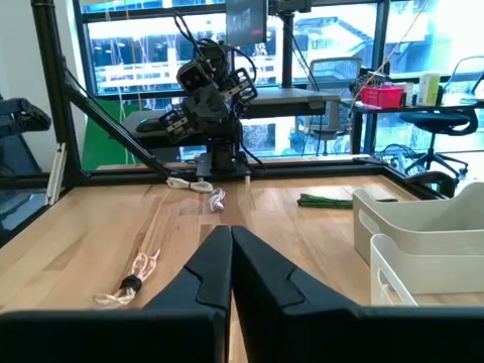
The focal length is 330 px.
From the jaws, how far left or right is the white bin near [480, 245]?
right by 10.7 in

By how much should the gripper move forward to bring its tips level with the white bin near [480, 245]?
around 7.5 in

